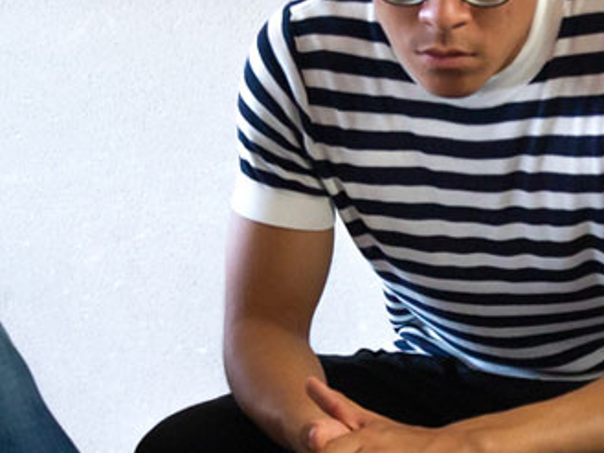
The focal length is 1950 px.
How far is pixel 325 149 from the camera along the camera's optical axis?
1.76 m

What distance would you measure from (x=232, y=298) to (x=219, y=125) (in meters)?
0.98

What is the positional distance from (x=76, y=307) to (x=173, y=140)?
0.30 meters

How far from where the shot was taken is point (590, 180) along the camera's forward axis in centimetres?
168

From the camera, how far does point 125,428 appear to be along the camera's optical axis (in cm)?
285

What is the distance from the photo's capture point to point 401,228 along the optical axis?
1.75m

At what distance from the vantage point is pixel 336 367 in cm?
180

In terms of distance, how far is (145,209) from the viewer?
2.79 m

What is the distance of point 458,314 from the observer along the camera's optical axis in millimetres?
1774

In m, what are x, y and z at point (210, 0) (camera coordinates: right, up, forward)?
(-0.12, 0.31, 2.67)

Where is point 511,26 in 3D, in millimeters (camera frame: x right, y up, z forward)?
(181, 173, 1676)

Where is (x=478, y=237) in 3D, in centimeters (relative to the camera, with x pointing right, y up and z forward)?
(16, -1, 172)

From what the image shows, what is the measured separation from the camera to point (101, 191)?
9.22ft

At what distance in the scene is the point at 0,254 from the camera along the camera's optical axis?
2860mm
